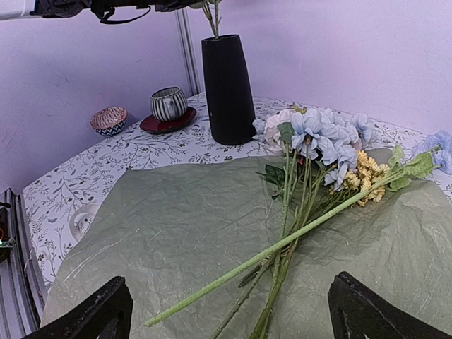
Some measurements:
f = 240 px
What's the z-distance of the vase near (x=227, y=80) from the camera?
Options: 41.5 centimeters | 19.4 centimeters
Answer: 41.5 centimeters
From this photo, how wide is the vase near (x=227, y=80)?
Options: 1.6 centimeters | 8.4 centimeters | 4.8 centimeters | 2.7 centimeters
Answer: 8.4 centimeters
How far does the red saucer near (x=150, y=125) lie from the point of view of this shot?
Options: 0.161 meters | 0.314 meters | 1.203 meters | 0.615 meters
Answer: 0.615 meters
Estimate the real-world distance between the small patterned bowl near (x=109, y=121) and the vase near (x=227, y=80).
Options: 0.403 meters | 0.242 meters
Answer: 0.403 meters
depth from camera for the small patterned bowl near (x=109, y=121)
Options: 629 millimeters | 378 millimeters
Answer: 629 millimeters
